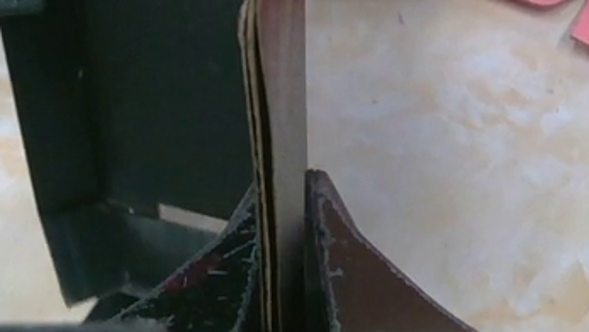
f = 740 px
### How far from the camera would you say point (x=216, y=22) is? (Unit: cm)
approx. 20 cm

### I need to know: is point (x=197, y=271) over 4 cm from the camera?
yes

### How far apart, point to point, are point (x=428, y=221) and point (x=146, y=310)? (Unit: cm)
approx. 19 cm

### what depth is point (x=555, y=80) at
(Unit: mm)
approx. 274 mm

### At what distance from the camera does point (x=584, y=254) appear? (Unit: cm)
approx. 25 cm

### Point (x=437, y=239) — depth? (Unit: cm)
approx. 26 cm

